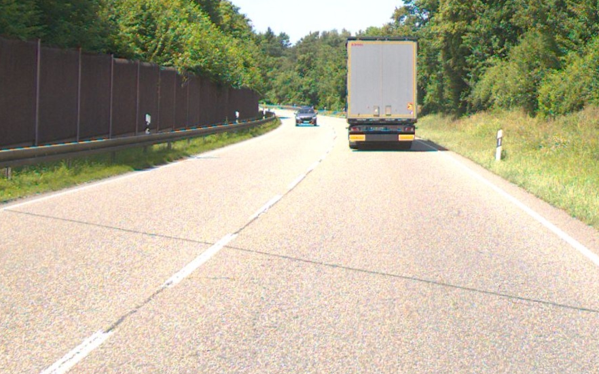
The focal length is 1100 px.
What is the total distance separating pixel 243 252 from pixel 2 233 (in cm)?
380

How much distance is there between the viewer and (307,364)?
22.1 feet

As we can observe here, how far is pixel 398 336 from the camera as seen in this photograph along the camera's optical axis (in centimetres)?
747

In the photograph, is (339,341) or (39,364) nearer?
(39,364)

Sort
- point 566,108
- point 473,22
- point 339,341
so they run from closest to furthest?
1. point 339,341
2. point 566,108
3. point 473,22

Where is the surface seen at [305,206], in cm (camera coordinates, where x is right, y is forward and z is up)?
(11, 1761, -28)

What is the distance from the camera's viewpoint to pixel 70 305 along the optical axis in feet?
29.4

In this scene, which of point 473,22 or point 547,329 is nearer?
point 547,329

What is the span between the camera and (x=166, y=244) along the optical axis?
1276 centimetres

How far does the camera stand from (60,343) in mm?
7592

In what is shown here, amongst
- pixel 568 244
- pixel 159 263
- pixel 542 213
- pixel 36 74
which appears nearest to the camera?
pixel 159 263

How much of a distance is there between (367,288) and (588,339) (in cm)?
260

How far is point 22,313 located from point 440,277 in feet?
12.0

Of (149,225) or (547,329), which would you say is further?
(149,225)

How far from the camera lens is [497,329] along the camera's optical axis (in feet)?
25.4

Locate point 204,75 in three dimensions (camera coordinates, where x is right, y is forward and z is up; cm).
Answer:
(-480, 5640, 543)

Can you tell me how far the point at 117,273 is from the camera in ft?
34.9

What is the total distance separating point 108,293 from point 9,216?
7780mm

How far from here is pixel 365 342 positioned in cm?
735

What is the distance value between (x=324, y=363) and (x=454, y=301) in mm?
2284

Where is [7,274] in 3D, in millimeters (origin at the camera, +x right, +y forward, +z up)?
(-2703, 10721, -763)

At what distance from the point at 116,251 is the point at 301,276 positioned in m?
2.86

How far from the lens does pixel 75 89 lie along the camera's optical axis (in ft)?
107
